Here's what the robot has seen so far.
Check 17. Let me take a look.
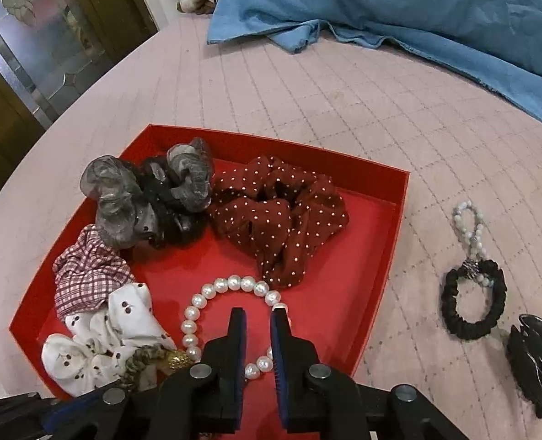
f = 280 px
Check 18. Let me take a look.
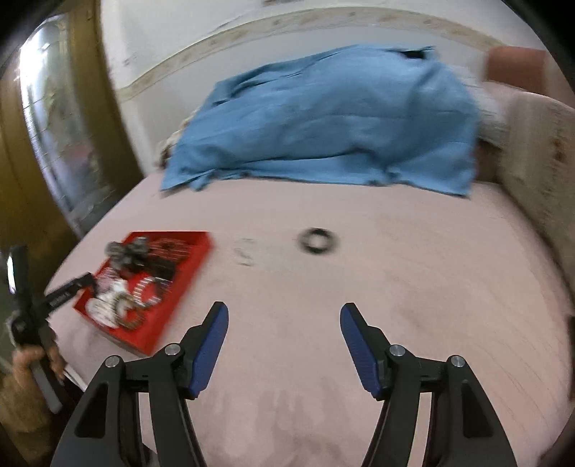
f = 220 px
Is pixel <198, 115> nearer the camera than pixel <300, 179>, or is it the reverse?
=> I'd say pixel <300, 179>.
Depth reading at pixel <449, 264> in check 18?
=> Pixel <449, 264> in check 18 sits about 27.2 cm away.
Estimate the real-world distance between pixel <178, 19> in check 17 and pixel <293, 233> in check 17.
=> About 73.5 cm apart.
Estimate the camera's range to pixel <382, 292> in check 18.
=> Roughly 26.9 cm from the viewpoint.
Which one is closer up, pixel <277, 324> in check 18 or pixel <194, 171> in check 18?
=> Pixel <277, 324> in check 18, it seems.
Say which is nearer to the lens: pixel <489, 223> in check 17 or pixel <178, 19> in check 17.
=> That's pixel <489, 223> in check 17.
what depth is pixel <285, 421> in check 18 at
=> Somewhere near 16.7 cm.
